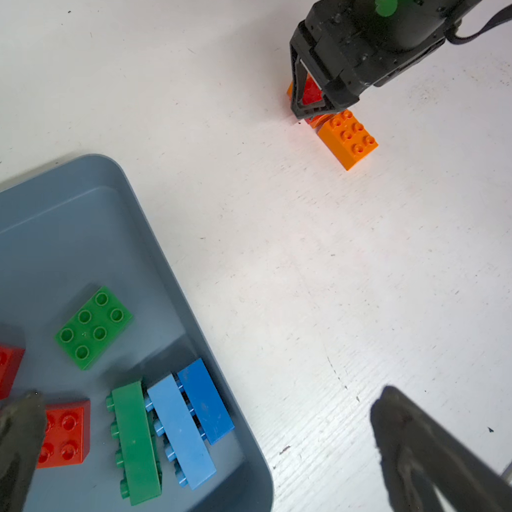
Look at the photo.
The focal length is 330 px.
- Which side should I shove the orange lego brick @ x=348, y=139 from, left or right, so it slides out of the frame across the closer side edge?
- left
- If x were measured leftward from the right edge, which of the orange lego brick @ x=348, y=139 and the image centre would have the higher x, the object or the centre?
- the centre
